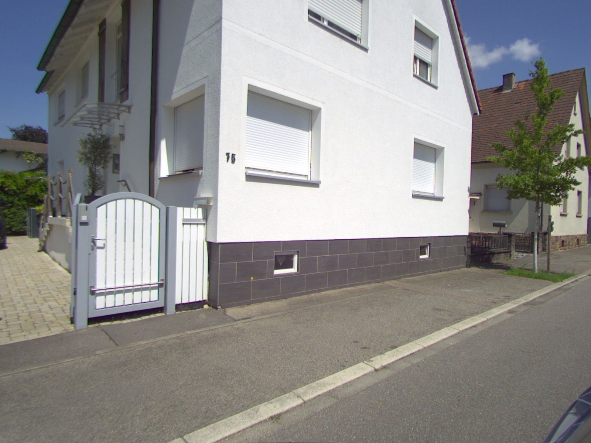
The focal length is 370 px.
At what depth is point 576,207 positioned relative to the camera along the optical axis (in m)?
20.4

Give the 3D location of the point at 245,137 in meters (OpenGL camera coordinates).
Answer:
(-0.77, 1.26, -5.73)

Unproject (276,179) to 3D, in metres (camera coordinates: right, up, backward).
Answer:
(-0.32, 0.68, -6.08)

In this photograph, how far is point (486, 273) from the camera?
33.2 feet

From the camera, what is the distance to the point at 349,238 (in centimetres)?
735

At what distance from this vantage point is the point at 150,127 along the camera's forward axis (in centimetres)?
705

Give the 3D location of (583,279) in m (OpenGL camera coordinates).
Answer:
(7.83, -1.53, -10.04)

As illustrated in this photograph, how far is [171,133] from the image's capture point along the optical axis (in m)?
7.01

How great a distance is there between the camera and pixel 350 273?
293 inches

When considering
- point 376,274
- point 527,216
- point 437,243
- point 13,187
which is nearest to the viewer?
point 376,274

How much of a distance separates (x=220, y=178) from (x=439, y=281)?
5822mm

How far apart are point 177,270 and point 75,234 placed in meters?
1.38

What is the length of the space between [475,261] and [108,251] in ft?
35.9

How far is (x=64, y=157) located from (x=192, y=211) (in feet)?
37.0

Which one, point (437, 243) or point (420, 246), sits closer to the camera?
point (420, 246)

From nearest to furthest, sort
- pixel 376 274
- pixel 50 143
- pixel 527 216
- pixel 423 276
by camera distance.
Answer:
pixel 376 274
pixel 423 276
pixel 50 143
pixel 527 216

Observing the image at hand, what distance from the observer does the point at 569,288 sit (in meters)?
8.68

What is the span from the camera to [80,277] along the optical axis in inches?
173

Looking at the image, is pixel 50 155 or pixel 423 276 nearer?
pixel 423 276

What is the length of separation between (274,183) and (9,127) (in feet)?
186

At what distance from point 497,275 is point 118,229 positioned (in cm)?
924

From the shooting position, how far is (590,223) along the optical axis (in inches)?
1048

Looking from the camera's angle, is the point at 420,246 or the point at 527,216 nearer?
the point at 420,246
